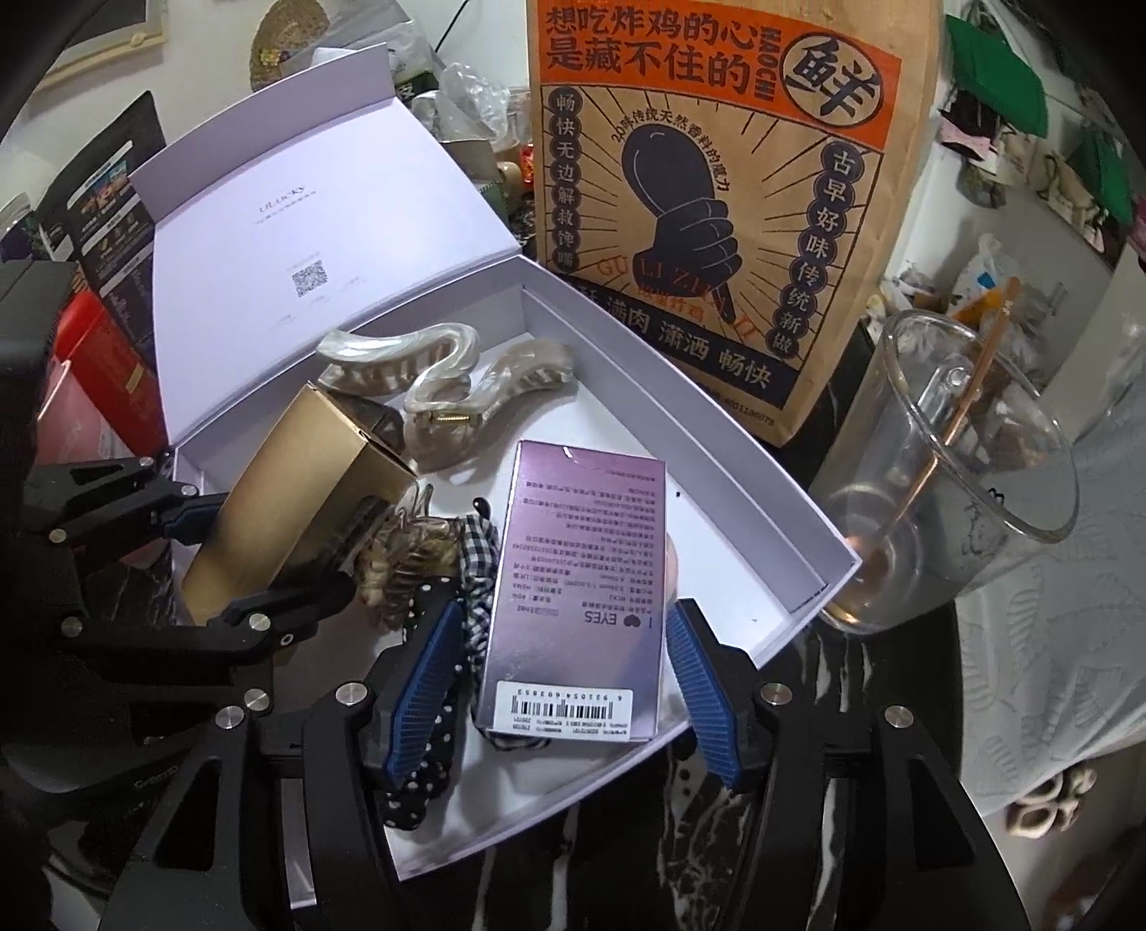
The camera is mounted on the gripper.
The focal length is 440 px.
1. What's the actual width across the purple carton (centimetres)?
4.7 centimeters
